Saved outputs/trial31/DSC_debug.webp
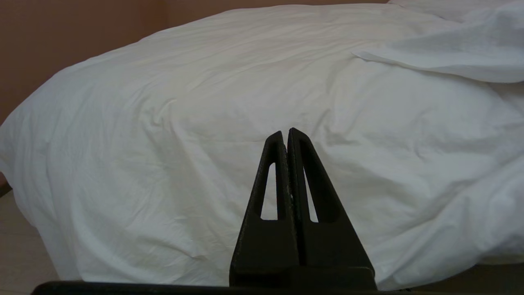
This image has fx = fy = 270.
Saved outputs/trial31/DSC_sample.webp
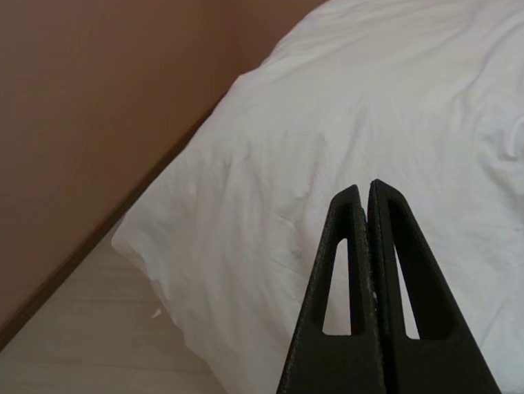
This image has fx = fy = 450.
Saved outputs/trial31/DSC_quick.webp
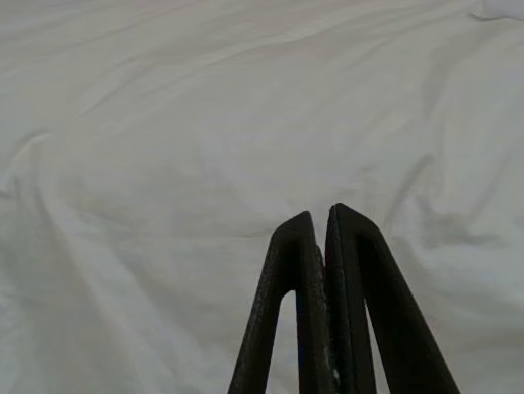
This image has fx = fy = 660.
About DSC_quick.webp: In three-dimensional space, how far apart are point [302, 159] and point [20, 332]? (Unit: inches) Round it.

10 inches.

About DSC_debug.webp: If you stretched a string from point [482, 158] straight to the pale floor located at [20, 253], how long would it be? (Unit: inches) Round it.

53 inches.

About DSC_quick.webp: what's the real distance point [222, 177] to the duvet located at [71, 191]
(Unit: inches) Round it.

4 inches.

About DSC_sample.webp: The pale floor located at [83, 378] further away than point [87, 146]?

No.

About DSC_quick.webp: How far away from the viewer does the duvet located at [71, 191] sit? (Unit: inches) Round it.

19 inches.

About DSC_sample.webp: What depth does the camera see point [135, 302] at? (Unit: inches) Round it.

45 inches.

